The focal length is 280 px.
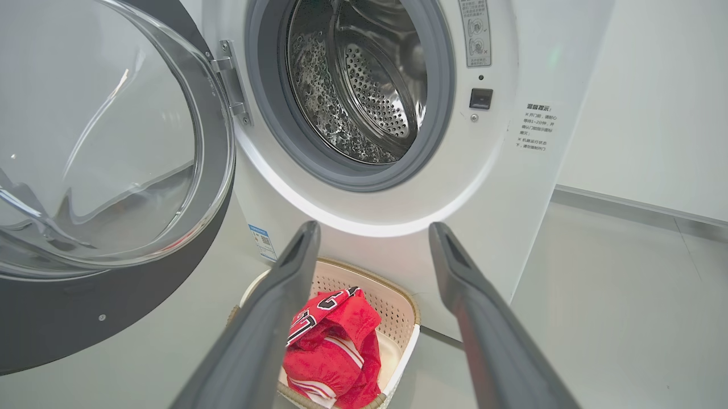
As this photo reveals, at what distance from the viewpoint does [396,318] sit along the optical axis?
1.654 ft

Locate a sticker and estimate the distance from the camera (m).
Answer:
[534,128], 0.267 m

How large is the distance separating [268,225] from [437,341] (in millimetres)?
418

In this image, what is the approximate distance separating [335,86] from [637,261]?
2.865 ft

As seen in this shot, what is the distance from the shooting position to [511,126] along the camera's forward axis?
27.7cm

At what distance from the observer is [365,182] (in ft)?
1.41

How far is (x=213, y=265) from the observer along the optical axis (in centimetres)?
75.4

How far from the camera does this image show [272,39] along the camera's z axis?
0.41m

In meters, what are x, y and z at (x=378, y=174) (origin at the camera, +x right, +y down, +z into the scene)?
(0.025, -0.043, 0.414)

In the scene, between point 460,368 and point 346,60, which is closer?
point 460,368

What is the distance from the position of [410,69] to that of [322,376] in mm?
638

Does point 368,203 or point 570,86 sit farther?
point 368,203

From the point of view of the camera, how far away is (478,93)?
0.951ft

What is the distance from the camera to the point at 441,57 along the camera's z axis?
0.29 m

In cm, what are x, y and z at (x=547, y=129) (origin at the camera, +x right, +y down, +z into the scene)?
(17.7, -7.0, 26.3)

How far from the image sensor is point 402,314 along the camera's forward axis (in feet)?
1.58

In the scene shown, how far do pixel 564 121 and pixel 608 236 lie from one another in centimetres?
68.7

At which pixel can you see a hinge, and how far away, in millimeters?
[229,80], 443 millimeters

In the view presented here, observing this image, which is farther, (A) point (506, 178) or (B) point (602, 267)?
(B) point (602, 267)
